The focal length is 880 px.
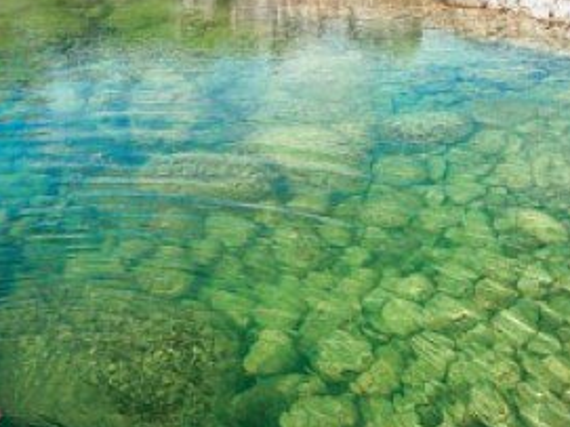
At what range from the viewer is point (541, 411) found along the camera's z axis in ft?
25.4

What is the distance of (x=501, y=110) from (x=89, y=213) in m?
7.24

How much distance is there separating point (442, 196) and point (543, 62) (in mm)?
7105

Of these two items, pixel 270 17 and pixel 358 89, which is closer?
pixel 358 89

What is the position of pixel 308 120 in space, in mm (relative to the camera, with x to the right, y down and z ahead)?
(409, -1541, 14504)

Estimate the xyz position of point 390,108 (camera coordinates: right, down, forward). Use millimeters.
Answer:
(1846, -1831, 15061)

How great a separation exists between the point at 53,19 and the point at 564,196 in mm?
14990

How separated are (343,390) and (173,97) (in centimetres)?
895

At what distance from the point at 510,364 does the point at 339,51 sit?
459 inches

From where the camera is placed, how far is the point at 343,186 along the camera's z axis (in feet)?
39.3

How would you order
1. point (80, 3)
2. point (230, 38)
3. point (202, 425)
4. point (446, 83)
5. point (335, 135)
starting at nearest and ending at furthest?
point (202, 425) < point (335, 135) < point (446, 83) < point (230, 38) < point (80, 3)

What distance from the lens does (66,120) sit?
582 inches

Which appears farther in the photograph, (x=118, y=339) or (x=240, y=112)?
(x=240, y=112)

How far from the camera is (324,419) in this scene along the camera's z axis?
25.5ft

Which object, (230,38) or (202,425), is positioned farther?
(230,38)

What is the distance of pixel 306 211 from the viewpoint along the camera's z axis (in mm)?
11286

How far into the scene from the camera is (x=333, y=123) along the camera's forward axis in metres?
14.4

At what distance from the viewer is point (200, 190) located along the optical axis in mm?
11937

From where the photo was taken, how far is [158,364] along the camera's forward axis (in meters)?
8.47

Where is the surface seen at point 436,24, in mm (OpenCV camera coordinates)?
(3689, -4590, 20817)

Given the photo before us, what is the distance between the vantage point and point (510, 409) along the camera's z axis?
7.78 m

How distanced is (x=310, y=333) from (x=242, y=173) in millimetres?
3963

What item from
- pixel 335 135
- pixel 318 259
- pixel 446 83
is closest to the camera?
pixel 318 259
